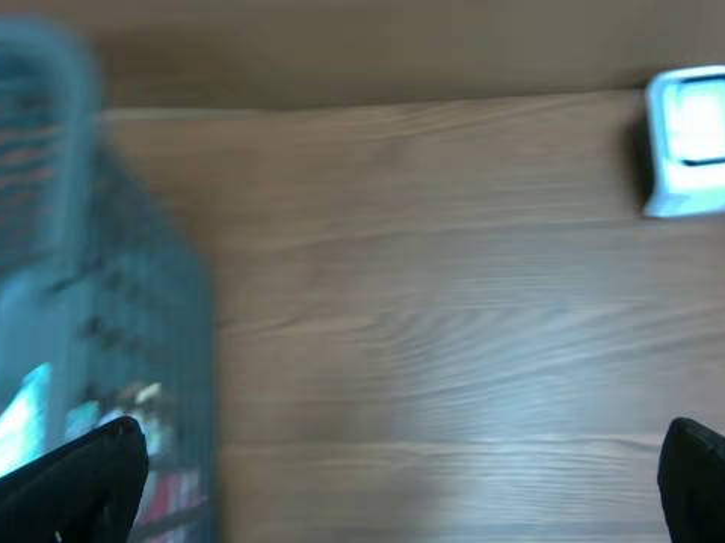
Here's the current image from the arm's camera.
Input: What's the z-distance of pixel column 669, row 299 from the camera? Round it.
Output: 0.46 metres
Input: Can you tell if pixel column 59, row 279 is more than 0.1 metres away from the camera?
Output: Yes
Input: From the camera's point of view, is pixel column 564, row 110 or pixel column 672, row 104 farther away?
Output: Pixel column 564, row 110
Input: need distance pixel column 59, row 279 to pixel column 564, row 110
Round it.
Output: 0.52 metres
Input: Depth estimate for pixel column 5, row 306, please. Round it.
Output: 0.52 metres
